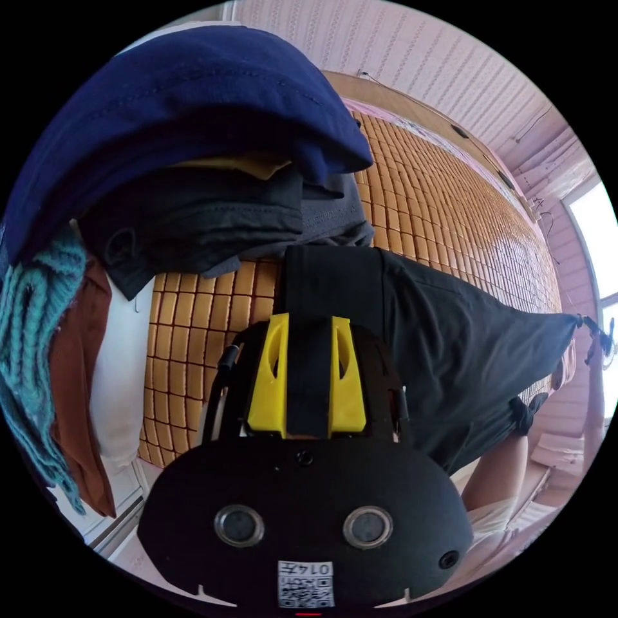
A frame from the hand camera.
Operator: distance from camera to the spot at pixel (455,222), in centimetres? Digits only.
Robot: 28
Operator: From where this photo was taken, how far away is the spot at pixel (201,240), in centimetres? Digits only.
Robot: 10
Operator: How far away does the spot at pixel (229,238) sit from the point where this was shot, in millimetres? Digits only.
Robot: 112
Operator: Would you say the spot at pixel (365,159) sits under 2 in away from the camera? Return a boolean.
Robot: false
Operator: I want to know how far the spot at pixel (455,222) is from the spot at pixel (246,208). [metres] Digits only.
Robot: 0.41
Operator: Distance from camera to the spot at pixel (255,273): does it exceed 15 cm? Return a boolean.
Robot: true
